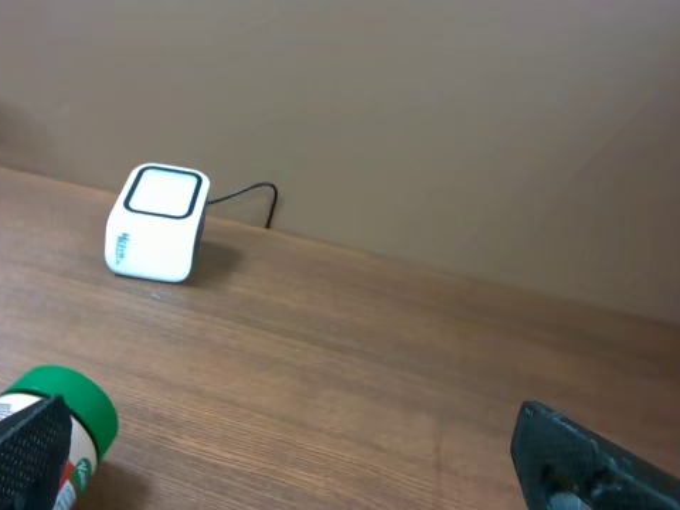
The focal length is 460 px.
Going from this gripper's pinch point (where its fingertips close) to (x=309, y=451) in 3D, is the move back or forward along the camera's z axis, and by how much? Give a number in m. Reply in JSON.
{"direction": "forward", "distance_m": 0.221}

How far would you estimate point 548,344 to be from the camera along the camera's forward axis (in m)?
0.52

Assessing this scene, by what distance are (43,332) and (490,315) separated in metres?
0.46

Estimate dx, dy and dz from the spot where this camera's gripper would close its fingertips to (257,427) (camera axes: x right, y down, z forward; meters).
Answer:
(-0.049, 0.088, 0.229)

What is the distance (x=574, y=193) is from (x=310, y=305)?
34.9 cm

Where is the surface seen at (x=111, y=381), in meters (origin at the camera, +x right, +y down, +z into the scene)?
(-0.170, 0.095, 0.326)

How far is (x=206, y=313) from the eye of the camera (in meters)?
0.43

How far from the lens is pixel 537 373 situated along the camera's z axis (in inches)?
18.36

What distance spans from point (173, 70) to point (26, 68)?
0.21 metres

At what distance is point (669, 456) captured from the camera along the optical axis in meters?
0.40

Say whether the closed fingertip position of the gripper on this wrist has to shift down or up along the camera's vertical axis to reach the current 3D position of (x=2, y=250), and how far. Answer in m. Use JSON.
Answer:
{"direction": "up", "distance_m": 0.040}

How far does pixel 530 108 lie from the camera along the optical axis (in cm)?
54.4

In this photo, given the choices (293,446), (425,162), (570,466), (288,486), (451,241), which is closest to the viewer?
(570,466)

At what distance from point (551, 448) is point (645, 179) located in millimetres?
587

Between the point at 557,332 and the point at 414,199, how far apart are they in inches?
8.92

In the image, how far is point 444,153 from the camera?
0.57 metres

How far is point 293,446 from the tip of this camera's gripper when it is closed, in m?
0.24

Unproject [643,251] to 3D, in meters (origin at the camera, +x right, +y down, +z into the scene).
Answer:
(0.371, -0.004, 0.603)

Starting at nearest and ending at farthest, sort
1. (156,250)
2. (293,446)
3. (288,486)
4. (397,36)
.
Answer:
(288,486), (293,446), (156,250), (397,36)

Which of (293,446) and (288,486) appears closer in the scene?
(288,486)

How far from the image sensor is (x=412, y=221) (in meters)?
0.61

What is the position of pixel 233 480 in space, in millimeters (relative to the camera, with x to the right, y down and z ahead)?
(-67, 141, 281)

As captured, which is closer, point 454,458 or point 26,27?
point 454,458

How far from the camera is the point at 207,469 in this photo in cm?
28.3

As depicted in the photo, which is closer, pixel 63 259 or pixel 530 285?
pixel 63 259

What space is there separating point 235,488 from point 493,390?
25.1cm

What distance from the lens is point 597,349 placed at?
1.763ft
